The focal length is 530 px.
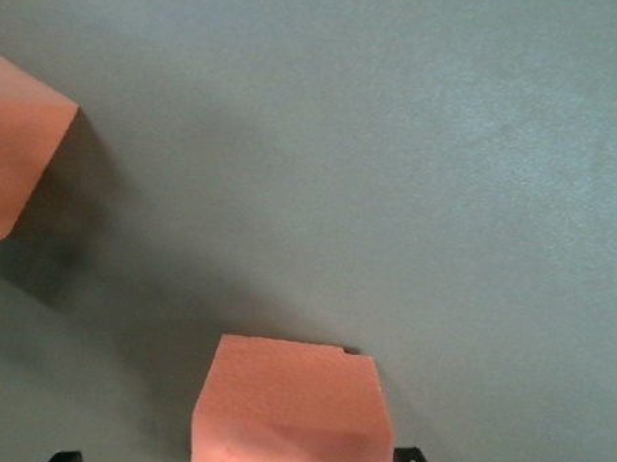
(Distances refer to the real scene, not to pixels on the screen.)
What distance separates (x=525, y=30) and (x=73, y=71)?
0.506 feet

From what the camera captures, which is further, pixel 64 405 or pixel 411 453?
pixel 64 405

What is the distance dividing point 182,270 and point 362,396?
0.266 feet

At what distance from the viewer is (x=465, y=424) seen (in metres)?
0.210

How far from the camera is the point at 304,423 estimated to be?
148 millimetres

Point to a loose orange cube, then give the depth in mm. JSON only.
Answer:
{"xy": [285, 461], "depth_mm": 146}

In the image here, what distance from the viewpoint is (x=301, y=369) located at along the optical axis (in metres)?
0.180

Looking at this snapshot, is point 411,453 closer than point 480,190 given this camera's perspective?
Yes

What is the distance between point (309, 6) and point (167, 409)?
162mm

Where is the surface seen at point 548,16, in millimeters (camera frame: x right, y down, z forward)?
(79, -70, 182)

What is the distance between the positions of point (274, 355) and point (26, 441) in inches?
4.67

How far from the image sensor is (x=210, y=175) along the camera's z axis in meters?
0.190

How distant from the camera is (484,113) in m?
0.187

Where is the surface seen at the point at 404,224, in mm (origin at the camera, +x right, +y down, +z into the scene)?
(35, -2, 194)

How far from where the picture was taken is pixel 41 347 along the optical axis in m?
0.202

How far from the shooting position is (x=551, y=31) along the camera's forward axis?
18.3 centimetres

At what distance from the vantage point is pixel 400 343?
0.203 m

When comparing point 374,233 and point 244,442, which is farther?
point 374,233
